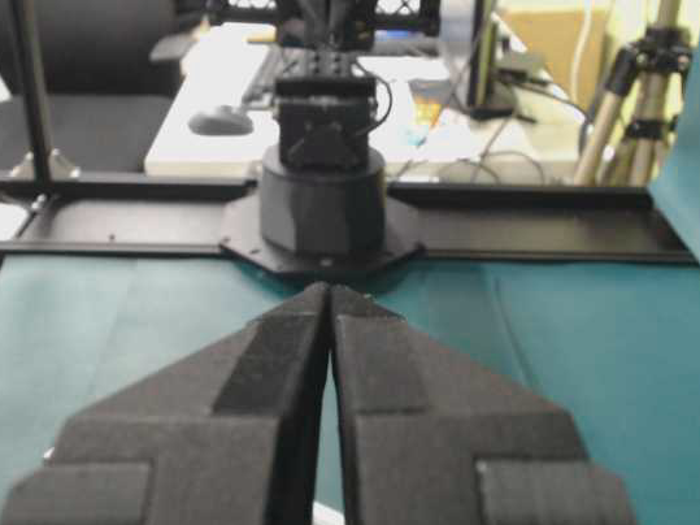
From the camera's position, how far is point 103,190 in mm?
923

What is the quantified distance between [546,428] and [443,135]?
130.0 cm

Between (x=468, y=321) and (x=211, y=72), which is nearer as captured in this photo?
(x=468, y=321)

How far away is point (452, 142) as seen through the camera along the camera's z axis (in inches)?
52.55

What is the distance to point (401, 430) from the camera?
8.1 centimetres

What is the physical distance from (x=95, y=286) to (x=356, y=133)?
0.893 ft

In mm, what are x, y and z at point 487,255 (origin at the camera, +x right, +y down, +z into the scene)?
(133, -7, 821)

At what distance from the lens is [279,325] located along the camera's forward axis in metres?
0.125

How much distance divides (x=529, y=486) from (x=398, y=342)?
0.145 ft

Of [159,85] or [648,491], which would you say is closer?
[648,491]

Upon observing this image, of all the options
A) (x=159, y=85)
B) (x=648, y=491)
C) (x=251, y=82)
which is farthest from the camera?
(x=159, y=85)

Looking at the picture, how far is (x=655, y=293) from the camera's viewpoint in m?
0.773

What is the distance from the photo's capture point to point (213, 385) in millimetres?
96

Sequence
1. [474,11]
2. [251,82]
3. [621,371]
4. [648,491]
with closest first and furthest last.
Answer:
1. [648,491]
2. [621,371]
3. [474,11]
4. [251,82]

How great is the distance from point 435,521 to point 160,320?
66.1 cm

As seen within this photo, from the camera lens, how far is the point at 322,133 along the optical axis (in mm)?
708

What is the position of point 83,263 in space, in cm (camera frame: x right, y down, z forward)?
(-25.1, 0.1, 79.3)

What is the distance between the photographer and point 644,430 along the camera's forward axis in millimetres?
602

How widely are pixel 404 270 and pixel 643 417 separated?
266 mm

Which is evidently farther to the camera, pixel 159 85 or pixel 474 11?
pixel 159 85

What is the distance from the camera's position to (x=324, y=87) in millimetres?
701

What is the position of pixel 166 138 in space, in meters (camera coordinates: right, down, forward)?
(-0.302, -0.204, 1.393)

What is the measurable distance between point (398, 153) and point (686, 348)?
2.162 feet
